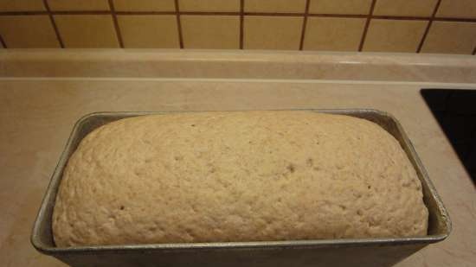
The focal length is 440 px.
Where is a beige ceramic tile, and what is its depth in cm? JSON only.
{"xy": [86, 30], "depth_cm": 70.2}
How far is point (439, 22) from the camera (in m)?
0.699
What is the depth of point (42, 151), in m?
0.632
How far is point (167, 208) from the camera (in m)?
0.476
